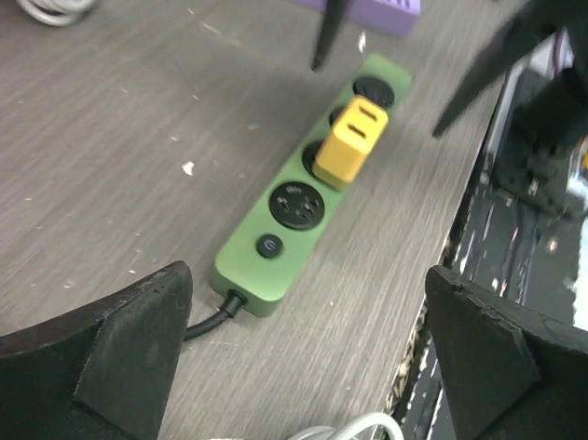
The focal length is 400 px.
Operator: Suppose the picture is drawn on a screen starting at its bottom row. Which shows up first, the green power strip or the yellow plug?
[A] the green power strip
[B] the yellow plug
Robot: A
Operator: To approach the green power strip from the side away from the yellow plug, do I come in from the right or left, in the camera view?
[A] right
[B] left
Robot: B
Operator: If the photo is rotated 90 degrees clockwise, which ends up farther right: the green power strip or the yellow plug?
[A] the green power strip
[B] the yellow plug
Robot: B
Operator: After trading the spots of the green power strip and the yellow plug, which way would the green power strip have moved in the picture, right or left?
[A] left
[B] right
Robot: B
